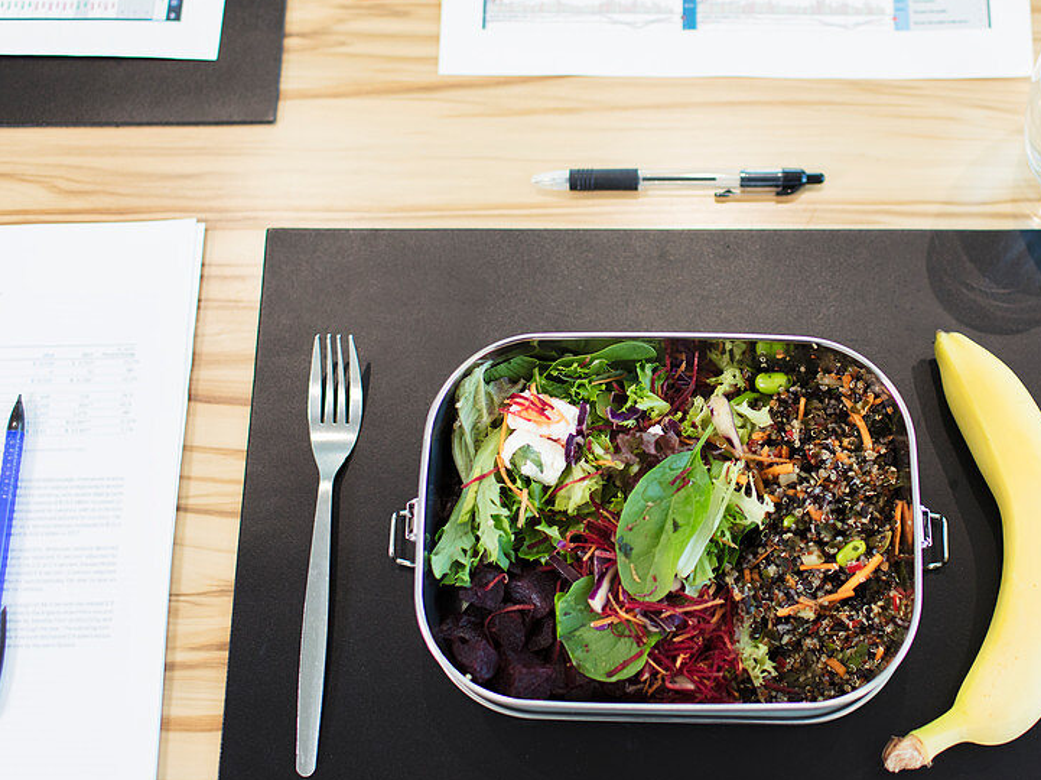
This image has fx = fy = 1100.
Determine the physical width of the stainless steel lunch container. (in centimetres) Digits only. -> 20.1
From end to end, how long is the silver fork? (in centimetres) Digits only. -> 19.2
Depth-wise, which is further back, the silver fork or the stainless steel lunch container? -> silver fork
How far is the yellow banana from me, looking through this camera? (in centimetres) Digits only. -> 44.8
For this image, determine the depth of the black desk mat @ (x=660, y=770). (in centimetres) Digits only. -> 45.2
